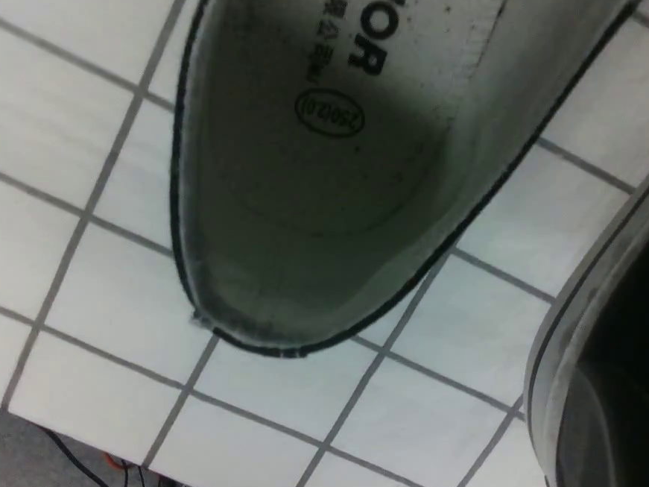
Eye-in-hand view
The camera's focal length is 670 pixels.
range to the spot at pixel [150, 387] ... 22 cm
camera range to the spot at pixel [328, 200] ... 17 cm
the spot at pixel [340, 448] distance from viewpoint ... 22 cm
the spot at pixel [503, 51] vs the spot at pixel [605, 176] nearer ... the spot at pixel [503, 51]
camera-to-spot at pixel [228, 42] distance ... 16 cm
